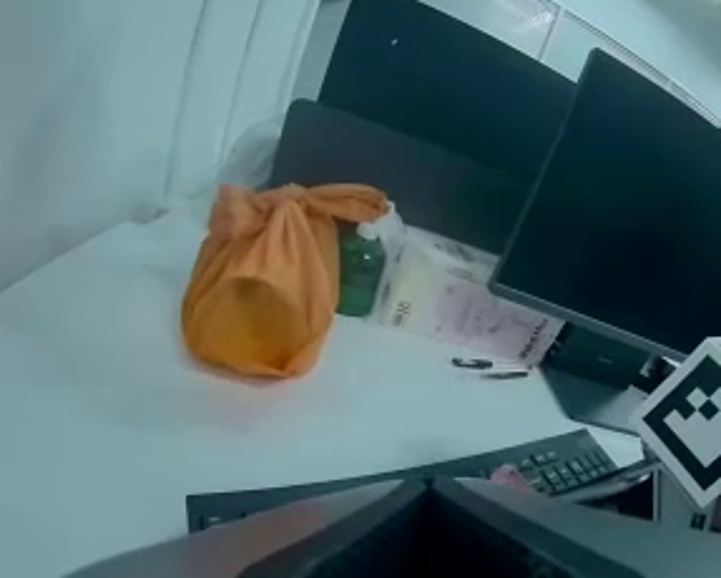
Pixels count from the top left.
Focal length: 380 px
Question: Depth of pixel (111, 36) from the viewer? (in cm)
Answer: 41.9 centimeters

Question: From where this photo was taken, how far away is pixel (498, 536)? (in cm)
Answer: 7.0 centimeters

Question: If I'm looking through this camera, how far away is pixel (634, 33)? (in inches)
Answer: 87.0 inches

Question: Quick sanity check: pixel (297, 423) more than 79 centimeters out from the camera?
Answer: No

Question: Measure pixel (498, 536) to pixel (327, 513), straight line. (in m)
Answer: 0.041 meters

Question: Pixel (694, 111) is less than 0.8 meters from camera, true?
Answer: Yes

